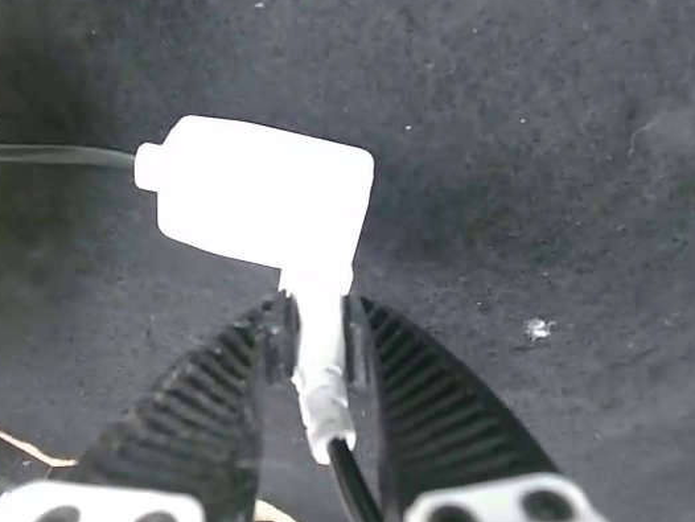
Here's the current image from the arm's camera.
how far between the white plug at pixel (x=262, y=200) and the point at (x=238, y=279) Measured in 3D, the distance from the white plug at pixel (x=262, y=200) to the point at (x=238, y=279) is 4.7 cm.
How far off is the point at (x=398, y=127) from the point at (x=650, y=251)? The vector from the point at (x=650, y=251) to the point at (x=398, y=127) has a length of 7.2 cm.
i need the depth for the white plug at pixel (x=262, y=200) The image puts the white plug at pixel (x=262, y=200) at a depth of 13.4 cm.
Determine whether the point at (x=193, y=465) or the point at (x=238, y=279) is closer to the camera. When the point at (x=193, y=465) and the point at (x=238, y=279) are compared by distance to the camera, the closer is the point at (x=193, y=465).
Depth of the point at (x=167, y=501) from the viewer? From the viewpoint of this photo, the point at (x=167, y=501) is 7.2 cm away.
distance camera the point at (x=398, y=127) The point at (x=398, y=127) appears at a camera distance of 13.9 cm.
does the point at (x=663, y=514) sit further than 10 cm away from the lens Yes
How far off is the point at (x=650, y=251) from whoever took this picture? The point at (x=650, y=251) appears at a camera distance of 15.1 cm.
